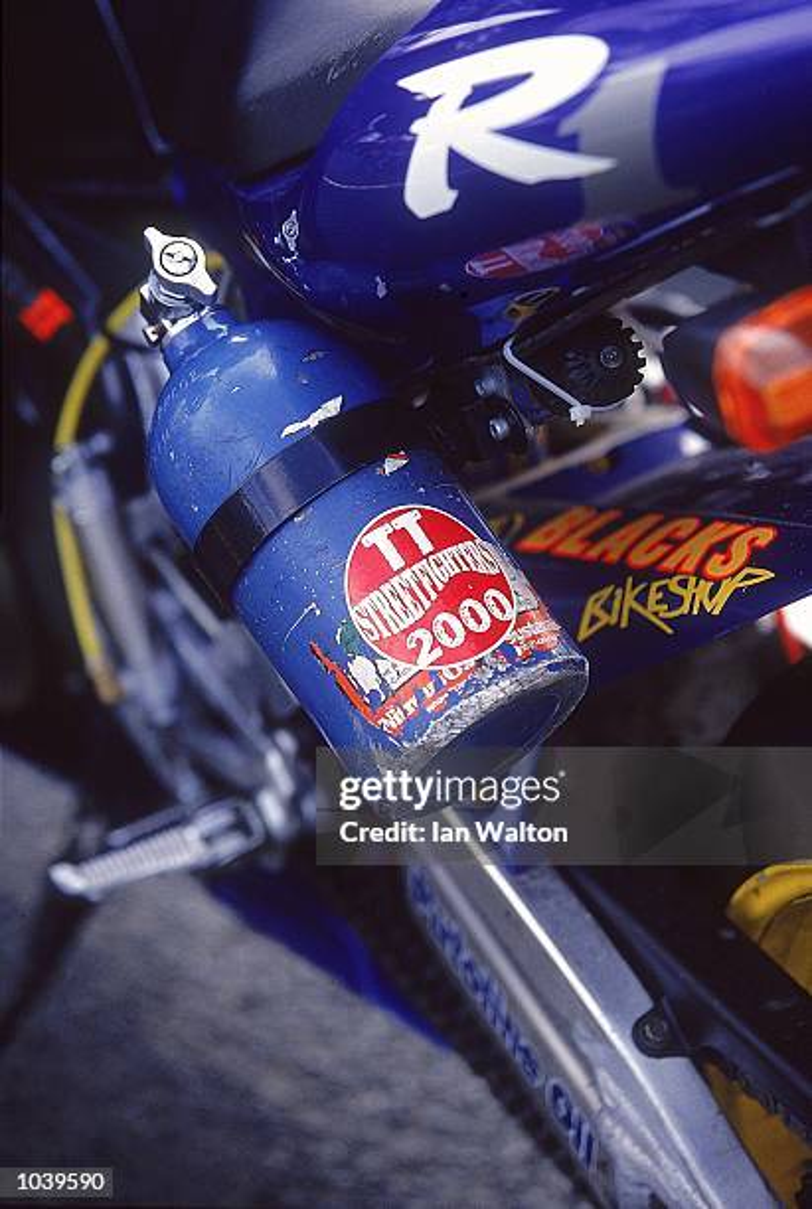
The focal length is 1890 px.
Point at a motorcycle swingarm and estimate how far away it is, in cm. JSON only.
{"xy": [581, 1036], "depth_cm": 98.1}
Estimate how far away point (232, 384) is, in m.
0.884
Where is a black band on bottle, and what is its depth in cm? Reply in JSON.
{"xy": [299, 484], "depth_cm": 86.5}
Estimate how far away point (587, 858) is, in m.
1.022
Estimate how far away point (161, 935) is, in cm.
141.4
